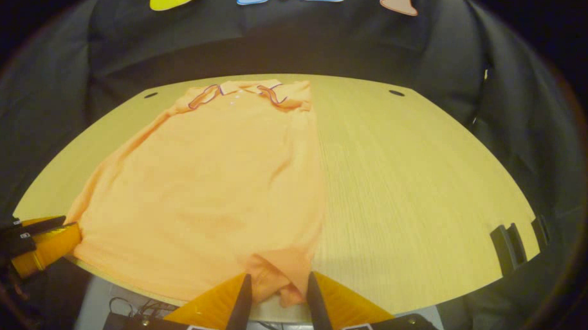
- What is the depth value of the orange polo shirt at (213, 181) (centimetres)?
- The camera is 21.6cm from the orange polo shirt at (213, 181).
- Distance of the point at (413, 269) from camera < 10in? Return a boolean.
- True
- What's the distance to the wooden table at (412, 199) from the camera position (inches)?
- About 8.0in.
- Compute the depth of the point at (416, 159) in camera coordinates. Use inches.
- 10.6in or so.
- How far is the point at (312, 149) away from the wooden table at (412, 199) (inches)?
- I get 5.7in.
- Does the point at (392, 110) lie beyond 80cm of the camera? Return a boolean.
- False
